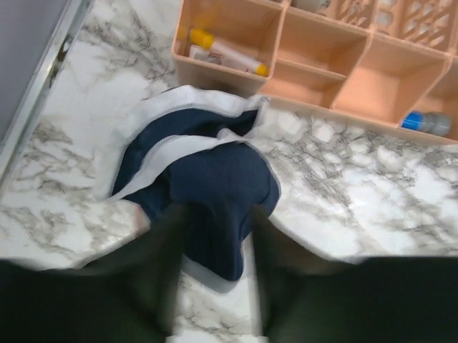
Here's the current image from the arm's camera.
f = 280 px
Which side of the fingers is the navy cloth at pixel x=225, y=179 on, and how far over in centimetres? Positive means right.
0.3
what is distance of the navy cloth to the camera
Report lengths in centimetres.
14.8
